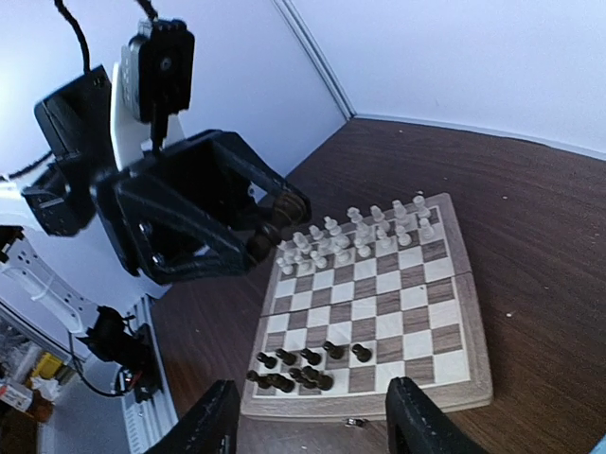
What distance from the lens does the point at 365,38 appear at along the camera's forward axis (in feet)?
1.958

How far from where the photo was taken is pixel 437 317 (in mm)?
309

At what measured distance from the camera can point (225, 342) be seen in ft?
1.567

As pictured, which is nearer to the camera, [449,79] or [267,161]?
[449,79]

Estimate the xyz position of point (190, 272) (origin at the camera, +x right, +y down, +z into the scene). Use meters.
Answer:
(-0.061, 0.025, 0.158)

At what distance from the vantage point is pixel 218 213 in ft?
0.677

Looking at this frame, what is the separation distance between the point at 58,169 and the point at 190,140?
149mm

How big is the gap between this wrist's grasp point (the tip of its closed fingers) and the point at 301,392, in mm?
272

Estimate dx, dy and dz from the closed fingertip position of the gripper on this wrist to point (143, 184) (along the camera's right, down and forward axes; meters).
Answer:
(-0.083, -0.074, 0.052)

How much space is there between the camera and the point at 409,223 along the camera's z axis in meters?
0.422

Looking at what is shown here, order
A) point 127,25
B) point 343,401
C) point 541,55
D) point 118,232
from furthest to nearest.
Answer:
point 127,25
point 541,55
point 343,401
point 118,232

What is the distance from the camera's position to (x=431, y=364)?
0.278 metres

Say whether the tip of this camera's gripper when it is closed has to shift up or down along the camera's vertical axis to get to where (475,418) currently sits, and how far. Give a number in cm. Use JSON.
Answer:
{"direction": "down", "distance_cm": 12.9}

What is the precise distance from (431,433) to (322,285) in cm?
36.8

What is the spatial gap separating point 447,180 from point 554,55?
0.864 feet

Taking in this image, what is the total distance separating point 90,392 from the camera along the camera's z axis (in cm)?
56.5

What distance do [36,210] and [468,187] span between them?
1.791 feet

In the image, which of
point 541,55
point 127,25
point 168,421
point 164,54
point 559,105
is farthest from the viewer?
point 127,25

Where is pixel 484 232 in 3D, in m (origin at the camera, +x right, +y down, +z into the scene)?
(0.230, 0.011, 0.375)

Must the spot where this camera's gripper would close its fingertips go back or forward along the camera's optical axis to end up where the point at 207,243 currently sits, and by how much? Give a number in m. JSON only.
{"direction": "forward", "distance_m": 0.048}

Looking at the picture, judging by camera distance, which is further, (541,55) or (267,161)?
(267,161)

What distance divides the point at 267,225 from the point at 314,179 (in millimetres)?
543

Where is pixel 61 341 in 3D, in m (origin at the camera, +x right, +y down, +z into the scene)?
(-0.630, 0.302, 0.615)

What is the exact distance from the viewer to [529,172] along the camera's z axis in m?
0.392

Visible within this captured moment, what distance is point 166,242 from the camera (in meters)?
0.165

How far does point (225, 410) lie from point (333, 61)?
817mm
